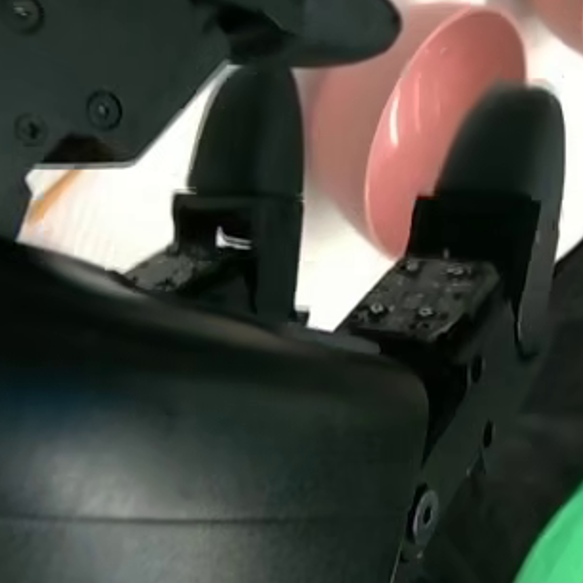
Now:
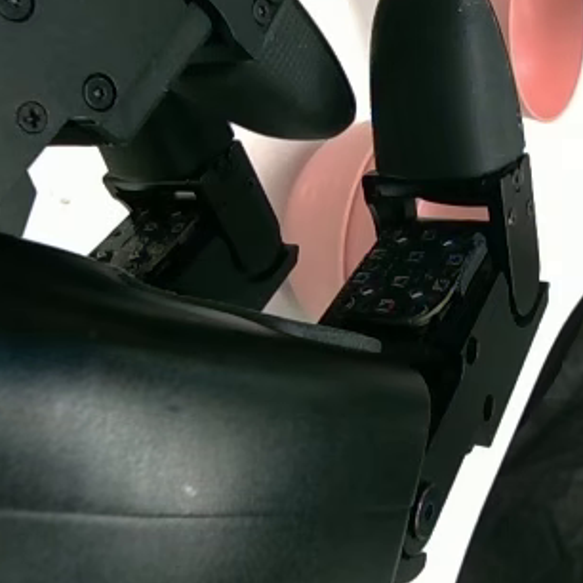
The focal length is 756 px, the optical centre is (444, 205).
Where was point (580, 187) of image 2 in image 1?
out of view
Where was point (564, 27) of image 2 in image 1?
out of view
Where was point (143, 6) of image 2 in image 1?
on the gripper
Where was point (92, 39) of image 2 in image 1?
on the gripper
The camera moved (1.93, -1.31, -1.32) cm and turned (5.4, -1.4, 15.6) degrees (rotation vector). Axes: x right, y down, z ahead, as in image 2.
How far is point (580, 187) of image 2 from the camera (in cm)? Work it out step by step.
In image 1: out of view, so can't triangulate
Depth ≈ 66.6 cm
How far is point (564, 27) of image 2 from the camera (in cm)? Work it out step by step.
In image 1: out of view, so can't triangulate
Depth ≈ 49.5 cm
